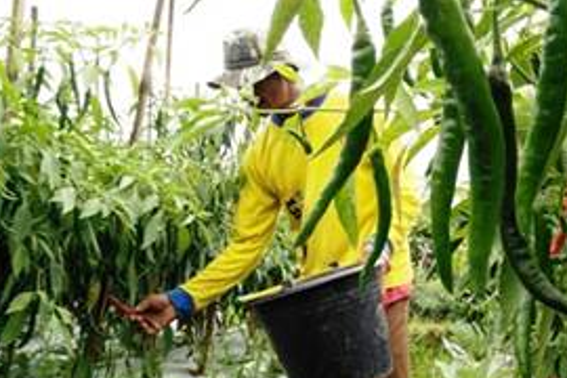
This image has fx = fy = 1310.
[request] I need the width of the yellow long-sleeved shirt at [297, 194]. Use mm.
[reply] 506 mm
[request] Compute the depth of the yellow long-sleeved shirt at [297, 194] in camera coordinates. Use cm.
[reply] 339.6 cm
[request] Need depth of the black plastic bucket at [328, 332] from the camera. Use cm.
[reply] 268.6 cm
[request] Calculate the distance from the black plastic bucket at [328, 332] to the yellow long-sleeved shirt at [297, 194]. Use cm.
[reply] 77.2 cm
